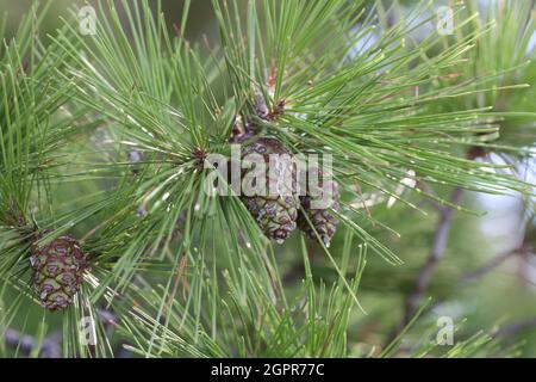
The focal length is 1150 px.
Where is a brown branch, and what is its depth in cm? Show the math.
Position in the image: (429, 263)
Edges: (390, 342), (460, 189)
Size in the image = sqrt((460 - 390)^2 + (342 - 189)^2) = 168 px
Actual size ≈ 12.2 cm
Distance = focal length * actual size / size in the image = 1150 * 12.2 / 168 = 83.5 cm
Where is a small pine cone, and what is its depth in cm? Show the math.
Position in the image: (274, 202)
Edges: (269, 137), (279, 242)
Size in the image = sqrt((279 - 269)^2 + (242 - 137)^2) = 105 px
Actual size ≈ 5.2 cm
Distance = focal length * actual size / size in the image = 1150 * 5.2 / 105 = 57.0 cm
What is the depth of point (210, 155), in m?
0.576
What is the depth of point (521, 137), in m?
0.729
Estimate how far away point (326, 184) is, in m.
0.595
